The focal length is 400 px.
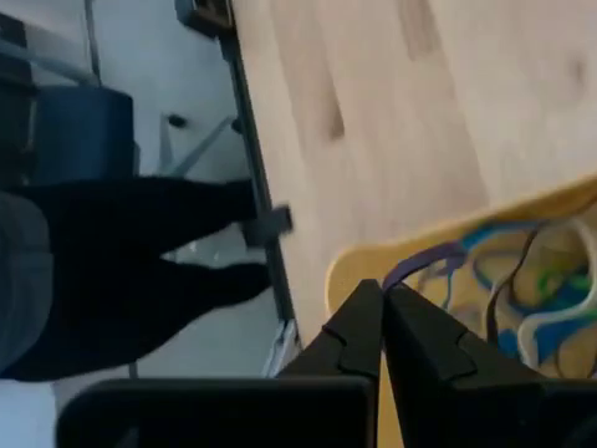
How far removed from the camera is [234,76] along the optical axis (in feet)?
1.334

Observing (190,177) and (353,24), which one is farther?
(190,177)

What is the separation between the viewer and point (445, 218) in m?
0.277

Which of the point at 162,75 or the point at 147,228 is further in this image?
the point at 162,75

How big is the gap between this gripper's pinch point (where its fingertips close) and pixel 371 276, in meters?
0.153

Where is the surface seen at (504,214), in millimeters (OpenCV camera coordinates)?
(113, -5, 210)

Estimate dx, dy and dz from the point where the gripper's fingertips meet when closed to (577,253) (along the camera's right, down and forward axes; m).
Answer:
(0.133, -0.003, 0.100)

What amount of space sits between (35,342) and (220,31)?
546 millimetres

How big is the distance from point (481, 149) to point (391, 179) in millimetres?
69

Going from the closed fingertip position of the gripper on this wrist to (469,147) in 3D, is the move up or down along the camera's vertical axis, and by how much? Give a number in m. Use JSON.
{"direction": "up", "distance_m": 0.072}

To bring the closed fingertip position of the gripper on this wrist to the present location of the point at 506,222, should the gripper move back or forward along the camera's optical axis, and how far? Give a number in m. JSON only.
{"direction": "forward", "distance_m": 0.107}

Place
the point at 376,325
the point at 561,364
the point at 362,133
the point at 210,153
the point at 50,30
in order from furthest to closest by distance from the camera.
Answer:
1. the point at 50,30
2. the point at 210,153
3. the point at 362,133
4. the point at 561,364
5. the point at 376,325

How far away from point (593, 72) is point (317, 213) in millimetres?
217

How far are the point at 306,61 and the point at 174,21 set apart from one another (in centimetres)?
171.4

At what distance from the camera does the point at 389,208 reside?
0.304 m

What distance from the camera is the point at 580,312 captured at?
7.94 inches

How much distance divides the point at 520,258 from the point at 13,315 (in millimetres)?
657

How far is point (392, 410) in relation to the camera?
244 mm

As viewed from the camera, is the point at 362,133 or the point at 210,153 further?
the point at 210,153

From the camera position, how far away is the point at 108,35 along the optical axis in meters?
2.123

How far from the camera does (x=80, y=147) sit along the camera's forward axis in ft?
3.860

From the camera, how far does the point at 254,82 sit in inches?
15.36

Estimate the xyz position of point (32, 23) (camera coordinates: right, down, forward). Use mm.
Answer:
(-1619, -1234, 2639)

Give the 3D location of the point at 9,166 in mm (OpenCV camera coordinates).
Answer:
(-863, -174, 1296)

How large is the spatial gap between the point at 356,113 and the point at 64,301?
582mm

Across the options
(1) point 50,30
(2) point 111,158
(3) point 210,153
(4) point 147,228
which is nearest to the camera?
(4) point 147,228

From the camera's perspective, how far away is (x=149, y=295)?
820 millimetres
